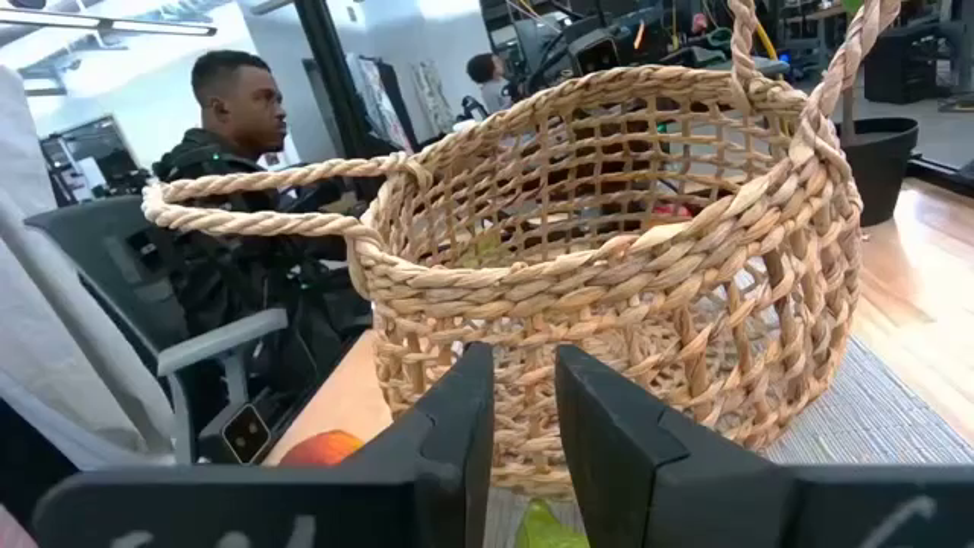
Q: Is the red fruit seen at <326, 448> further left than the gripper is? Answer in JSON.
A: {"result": true}
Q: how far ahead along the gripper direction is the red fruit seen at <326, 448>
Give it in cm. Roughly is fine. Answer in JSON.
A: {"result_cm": 16}
